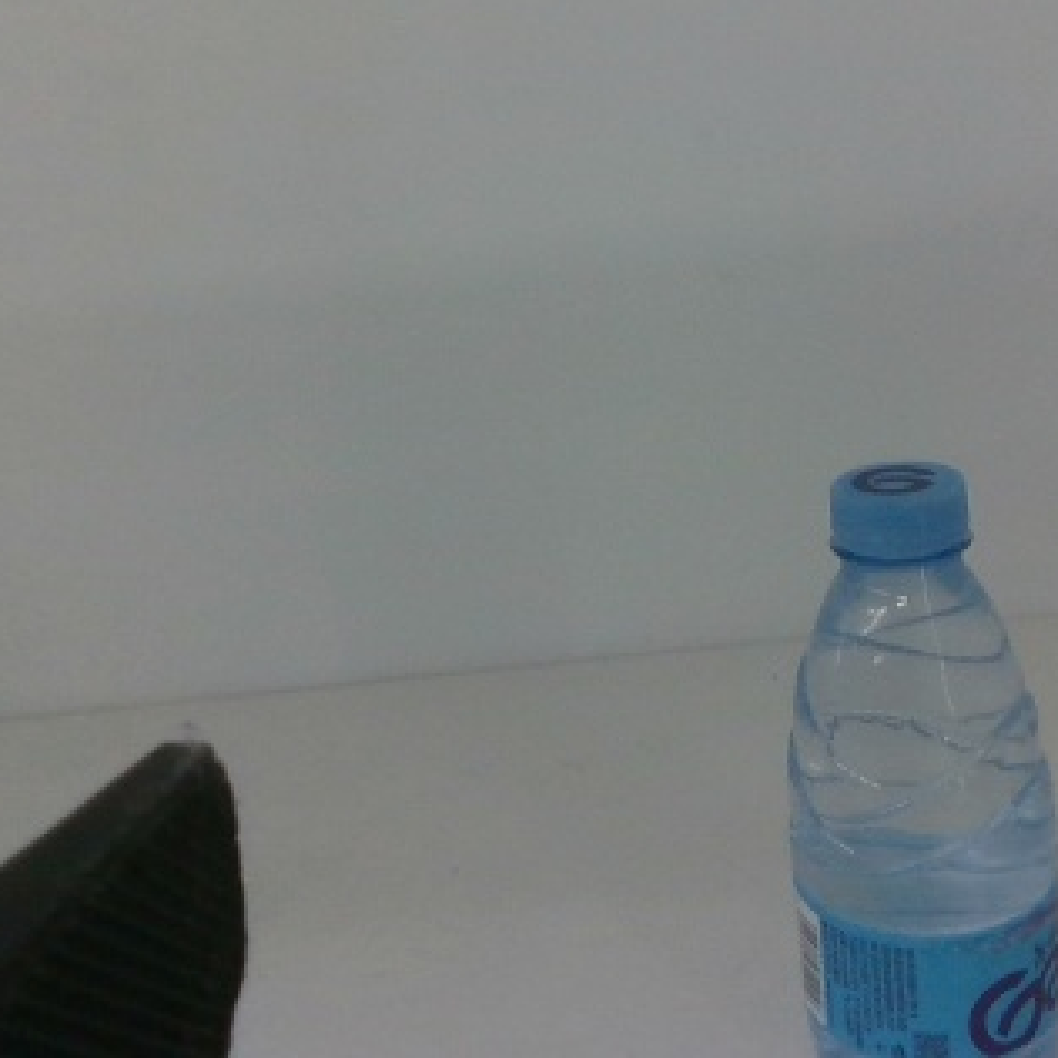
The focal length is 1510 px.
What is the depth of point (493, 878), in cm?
51.6
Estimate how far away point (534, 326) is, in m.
0.623
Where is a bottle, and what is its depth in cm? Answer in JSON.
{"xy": [922, 775], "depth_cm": 35.0}
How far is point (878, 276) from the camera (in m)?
0.613
